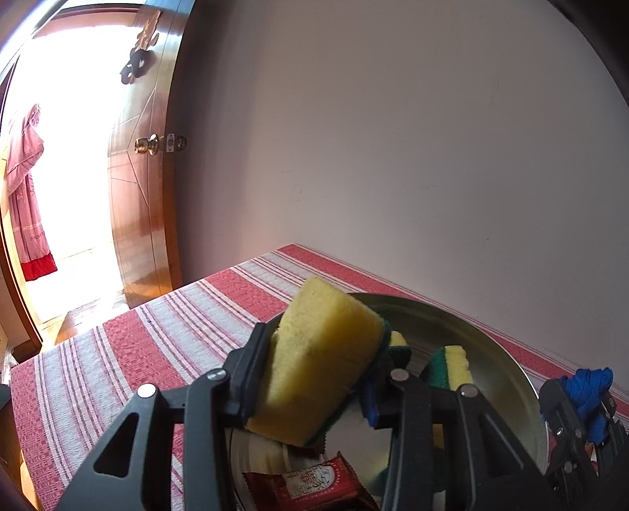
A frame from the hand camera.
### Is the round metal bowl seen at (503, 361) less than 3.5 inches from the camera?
no

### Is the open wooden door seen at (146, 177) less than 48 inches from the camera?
yes

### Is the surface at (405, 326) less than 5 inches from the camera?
no

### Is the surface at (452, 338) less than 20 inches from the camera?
yes

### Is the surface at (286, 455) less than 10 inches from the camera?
yes

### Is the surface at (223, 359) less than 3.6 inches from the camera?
no

